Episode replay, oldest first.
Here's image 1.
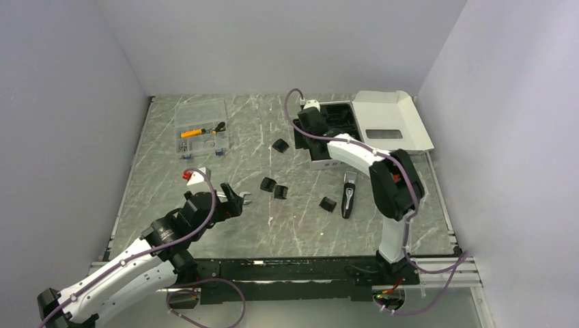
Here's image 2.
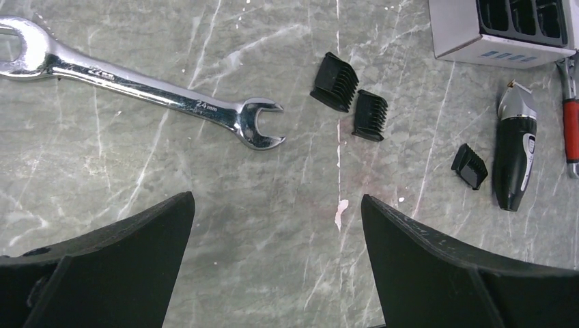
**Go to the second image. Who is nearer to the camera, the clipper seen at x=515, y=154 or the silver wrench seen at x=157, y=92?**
The silver wrench.

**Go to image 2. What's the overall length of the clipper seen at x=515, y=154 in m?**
Approx. 0.175 meters.

